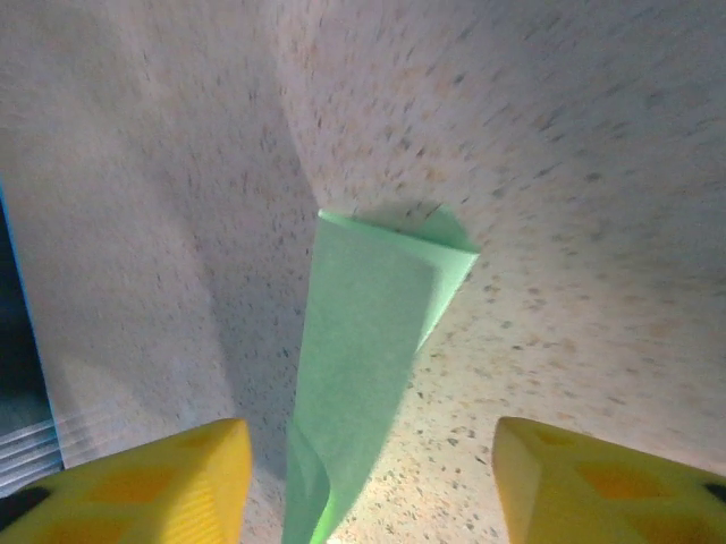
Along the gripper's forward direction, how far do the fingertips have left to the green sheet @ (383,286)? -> roughly 9.0 cm
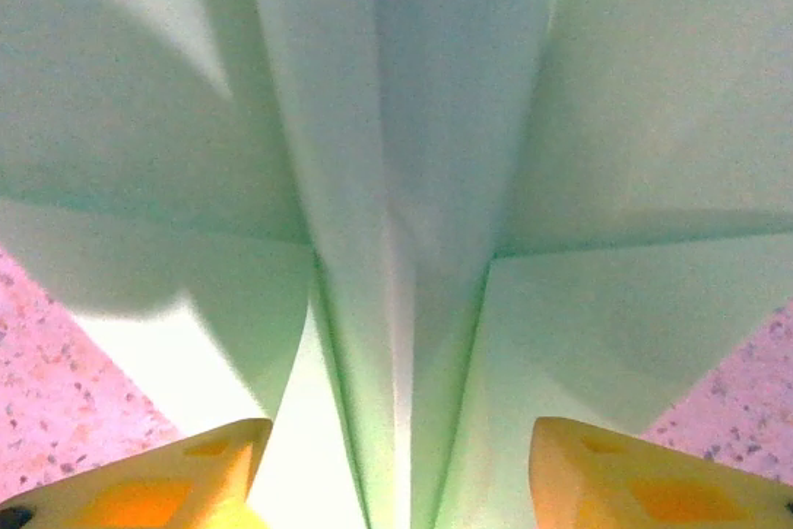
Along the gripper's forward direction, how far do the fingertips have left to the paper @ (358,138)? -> roughly 2.6 cm
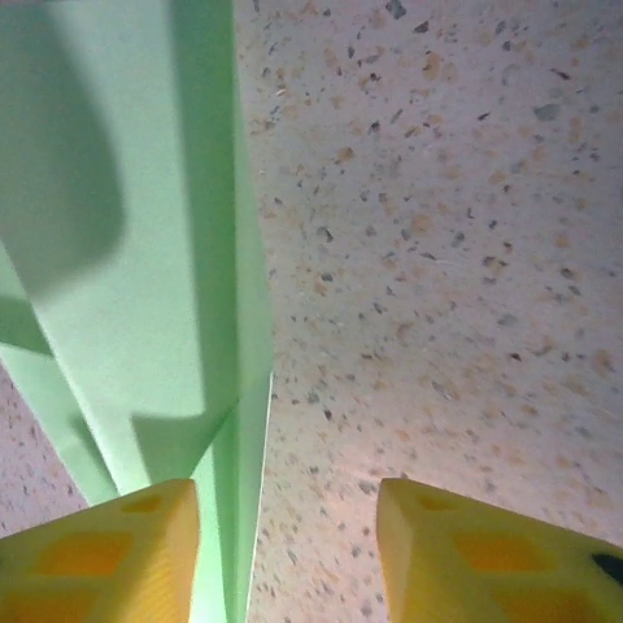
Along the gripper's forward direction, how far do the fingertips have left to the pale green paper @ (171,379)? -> roughly 3.3 cm
